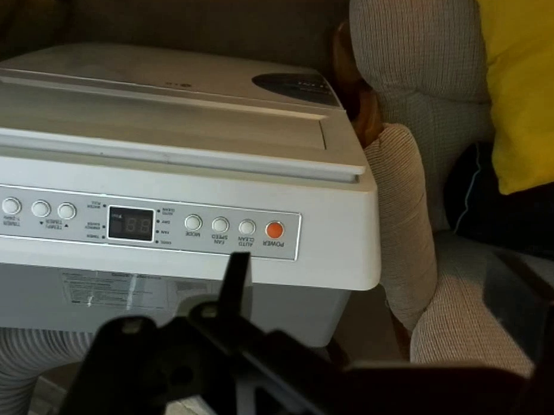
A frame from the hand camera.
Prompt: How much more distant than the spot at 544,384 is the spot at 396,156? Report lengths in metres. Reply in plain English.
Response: The range offset of the spot at 396,156 beyond the spot at 544,384 is 0.532 m.

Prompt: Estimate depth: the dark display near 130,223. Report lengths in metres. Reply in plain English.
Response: Looking through the camera, the dark display near 130,223 is about 0.414 m away.

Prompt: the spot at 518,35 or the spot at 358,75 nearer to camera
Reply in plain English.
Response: Of the spot at 518,35 and the spot at 358,75, the camera is closer to the spot at 518,35.

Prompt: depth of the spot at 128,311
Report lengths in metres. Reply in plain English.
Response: The distance from the camera to the spot at 128,311 is 0.485 m.

